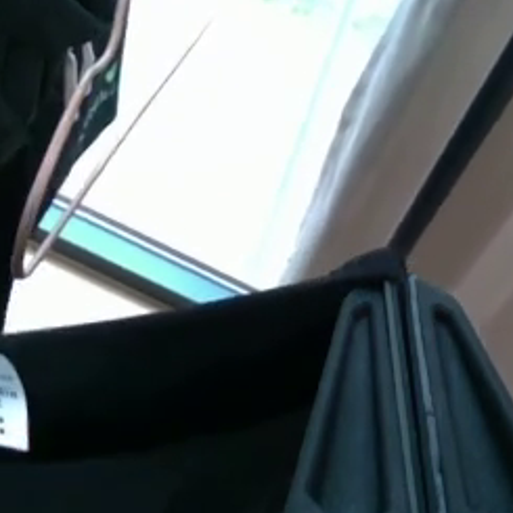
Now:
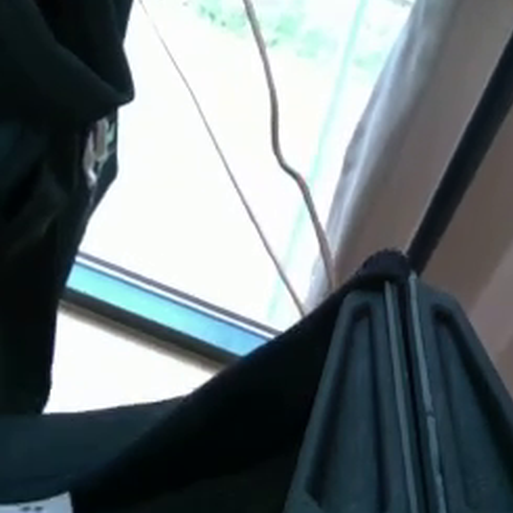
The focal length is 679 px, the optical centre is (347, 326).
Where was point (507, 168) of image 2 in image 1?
out of view
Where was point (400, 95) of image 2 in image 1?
[411, 47]
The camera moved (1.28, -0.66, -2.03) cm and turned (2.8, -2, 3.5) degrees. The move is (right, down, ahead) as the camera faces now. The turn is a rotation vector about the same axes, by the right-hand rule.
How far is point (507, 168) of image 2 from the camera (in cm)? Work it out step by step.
Match in image 1: out of view, so can't triangulate
Depth by eye ≈ 66.0 cm
